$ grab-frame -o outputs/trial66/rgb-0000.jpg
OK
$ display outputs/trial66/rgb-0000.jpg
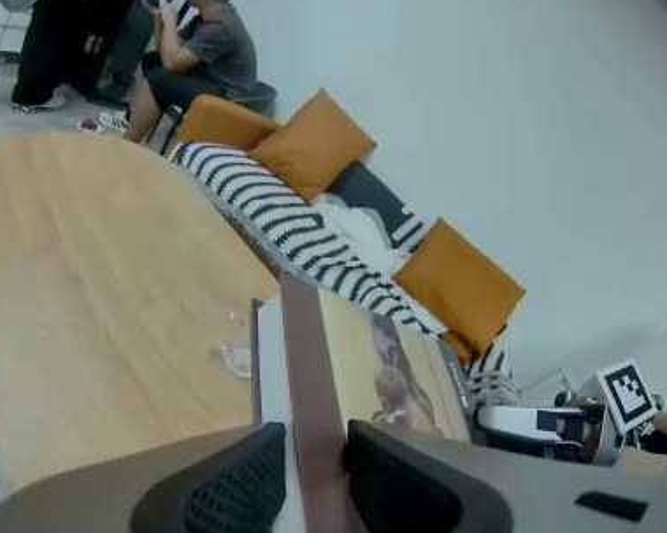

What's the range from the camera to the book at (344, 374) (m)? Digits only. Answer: 0.123
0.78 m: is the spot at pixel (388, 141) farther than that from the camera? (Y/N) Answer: Y
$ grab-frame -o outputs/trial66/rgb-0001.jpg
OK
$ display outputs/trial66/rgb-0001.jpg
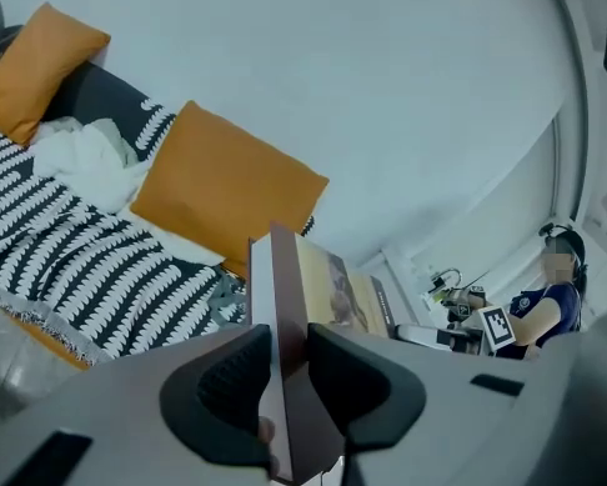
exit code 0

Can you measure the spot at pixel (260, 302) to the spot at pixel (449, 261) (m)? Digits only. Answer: 1.532
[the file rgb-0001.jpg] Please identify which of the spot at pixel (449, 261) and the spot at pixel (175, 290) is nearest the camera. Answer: spot at pixel (175, 290)
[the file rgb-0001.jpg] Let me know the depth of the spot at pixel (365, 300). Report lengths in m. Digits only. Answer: 0.184
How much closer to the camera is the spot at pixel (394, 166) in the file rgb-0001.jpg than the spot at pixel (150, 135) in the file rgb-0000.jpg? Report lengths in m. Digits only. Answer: 0.715
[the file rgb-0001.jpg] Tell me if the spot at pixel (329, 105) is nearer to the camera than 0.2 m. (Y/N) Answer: N
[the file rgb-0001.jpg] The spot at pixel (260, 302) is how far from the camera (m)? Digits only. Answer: 0.119
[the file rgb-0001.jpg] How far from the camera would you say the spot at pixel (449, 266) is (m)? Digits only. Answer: 1.237
